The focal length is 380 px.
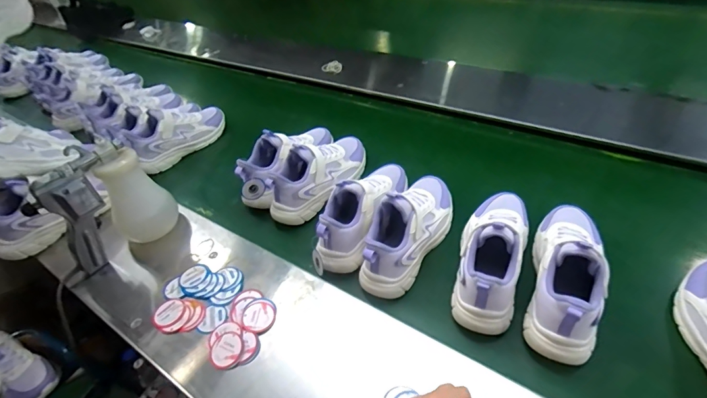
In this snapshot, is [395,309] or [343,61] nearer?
[395,309]

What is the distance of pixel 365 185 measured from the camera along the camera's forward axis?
64.2cm

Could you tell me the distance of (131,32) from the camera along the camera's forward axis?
5.212 ft

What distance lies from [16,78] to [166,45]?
56.6 cm

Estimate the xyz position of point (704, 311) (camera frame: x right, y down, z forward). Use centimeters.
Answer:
(44.8, 14.3, 48.5)

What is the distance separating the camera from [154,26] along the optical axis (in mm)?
1542

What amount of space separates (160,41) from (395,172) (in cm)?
138.4

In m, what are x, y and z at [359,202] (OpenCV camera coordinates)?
(0.010, 0.006, 0.618)

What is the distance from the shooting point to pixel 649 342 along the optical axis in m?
0.511

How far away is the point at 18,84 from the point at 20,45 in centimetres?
21.0

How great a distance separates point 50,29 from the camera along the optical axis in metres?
1.785

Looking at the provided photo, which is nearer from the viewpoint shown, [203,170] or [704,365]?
[704,365]

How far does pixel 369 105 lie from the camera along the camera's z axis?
1.059 m

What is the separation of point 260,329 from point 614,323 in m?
0.500

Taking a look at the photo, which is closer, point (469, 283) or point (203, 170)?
point (469, 283)

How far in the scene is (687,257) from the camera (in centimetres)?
58.0

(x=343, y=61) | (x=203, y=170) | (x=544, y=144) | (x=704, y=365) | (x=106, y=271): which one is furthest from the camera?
(x=343, y=61)

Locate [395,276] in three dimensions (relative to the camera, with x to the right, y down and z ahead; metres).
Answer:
(0.063, 0.117, 0.576)

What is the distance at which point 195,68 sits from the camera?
1.406 metres

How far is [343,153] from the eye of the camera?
79.4 cm

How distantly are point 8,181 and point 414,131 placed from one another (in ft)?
2.635

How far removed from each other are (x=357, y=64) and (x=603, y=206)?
1.088 m

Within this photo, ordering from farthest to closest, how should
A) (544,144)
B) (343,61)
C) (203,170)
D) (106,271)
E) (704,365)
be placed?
1. (343,61)
2. (203,170)
3. (544,144)
4. (106,271)
5. (704,365)
